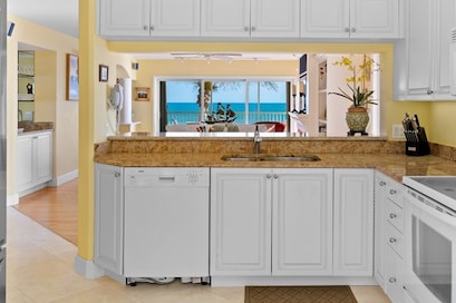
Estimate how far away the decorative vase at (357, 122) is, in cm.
361.9
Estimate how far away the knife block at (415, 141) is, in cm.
334.0
